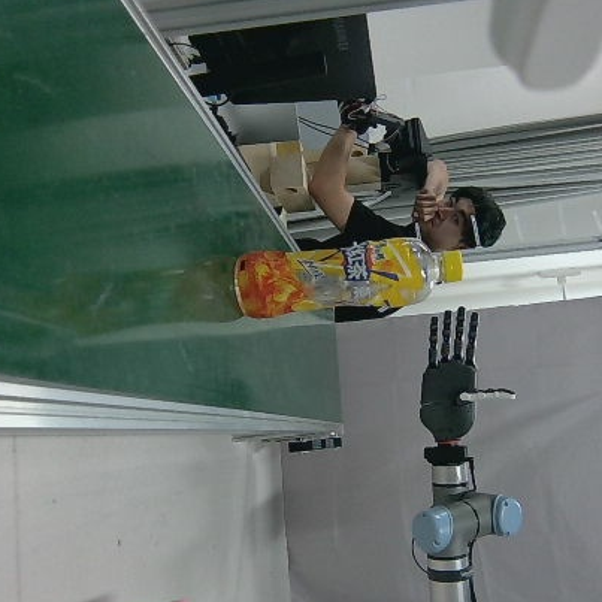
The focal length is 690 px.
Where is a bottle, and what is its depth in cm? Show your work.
Pixel: (395, 271)
Edges: (346, 248), (352, 305)
Size in pixels = √((352 - 346)² + (305 - 248)²) = 57 px
Physical size ≈ 5.9 cm
Distance from the camera = focal length × physical size / size in pixels = 690 × 5.9 / 57 = 71.4 cm
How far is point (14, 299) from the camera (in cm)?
28.3
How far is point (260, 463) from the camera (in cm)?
156.1
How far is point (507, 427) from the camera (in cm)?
174.4
